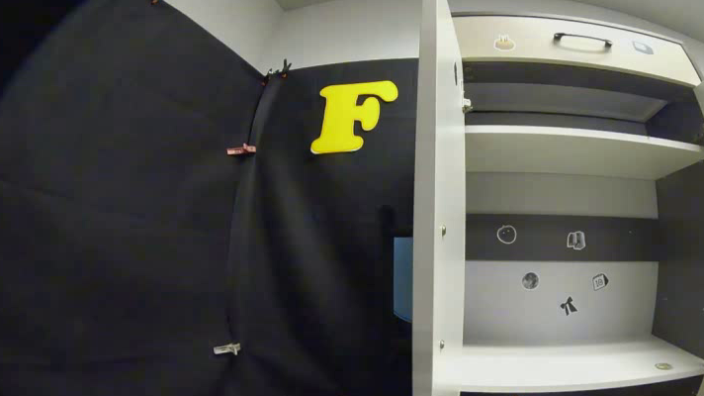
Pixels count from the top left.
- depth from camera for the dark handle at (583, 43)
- 41.6 centimetres.
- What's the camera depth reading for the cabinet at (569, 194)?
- 64.6 centimetres.
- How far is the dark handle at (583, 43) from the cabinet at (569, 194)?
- 42.9 centimetres.
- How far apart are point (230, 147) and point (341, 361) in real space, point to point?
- 86.3 centimetres.
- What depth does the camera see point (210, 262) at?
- 89.5 centimetres.
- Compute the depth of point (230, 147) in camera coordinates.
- 103.4 centimetres.
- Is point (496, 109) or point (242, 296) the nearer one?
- Point (496, 109).
